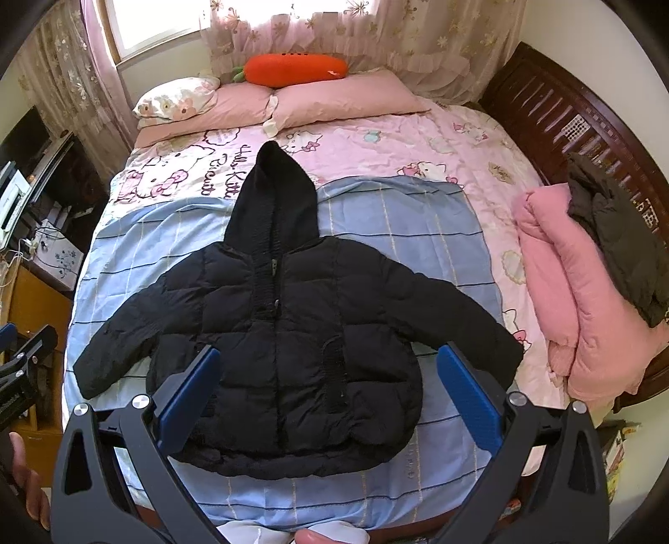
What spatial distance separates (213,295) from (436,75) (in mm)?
1432

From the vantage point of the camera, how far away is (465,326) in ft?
1.662

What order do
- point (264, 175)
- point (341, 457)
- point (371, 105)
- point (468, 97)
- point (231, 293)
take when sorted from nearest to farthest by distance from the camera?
point (341, 457)
point (231, 293)
point (264, 175)
point (371, 105)
point (468, 97)

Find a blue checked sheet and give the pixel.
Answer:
(402, 218)

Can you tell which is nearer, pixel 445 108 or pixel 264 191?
pixel 264 191

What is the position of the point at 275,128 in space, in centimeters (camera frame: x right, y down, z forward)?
(-21.4, -55.4, 86.2)

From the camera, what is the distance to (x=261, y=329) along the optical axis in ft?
1.733

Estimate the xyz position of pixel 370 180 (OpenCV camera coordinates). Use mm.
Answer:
(117, -275, 730)

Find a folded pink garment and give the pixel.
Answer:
[586,318]

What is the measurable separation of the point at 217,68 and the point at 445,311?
139.8cm

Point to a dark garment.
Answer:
(619, 239)

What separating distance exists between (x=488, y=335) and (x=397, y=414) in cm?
28.4

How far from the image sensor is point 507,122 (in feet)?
3.218

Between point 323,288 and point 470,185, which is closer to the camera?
point 323,288

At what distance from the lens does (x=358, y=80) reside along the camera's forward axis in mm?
928

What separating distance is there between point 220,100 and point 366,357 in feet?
3.718

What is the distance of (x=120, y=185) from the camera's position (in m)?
0.766

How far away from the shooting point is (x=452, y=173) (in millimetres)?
784

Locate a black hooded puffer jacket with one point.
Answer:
(289, 347)

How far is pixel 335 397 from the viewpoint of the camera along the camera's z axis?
1.476 feet

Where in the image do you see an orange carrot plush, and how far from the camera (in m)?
(295, 69), 0.889 m

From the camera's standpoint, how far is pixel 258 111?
891mm
